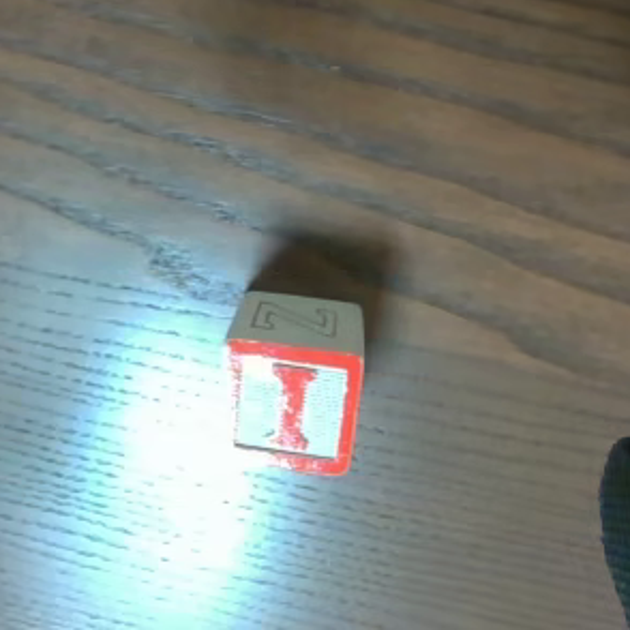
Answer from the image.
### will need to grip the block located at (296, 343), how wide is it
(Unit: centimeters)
3 cm

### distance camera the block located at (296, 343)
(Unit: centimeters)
15 cm

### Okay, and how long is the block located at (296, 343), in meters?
0.04 m

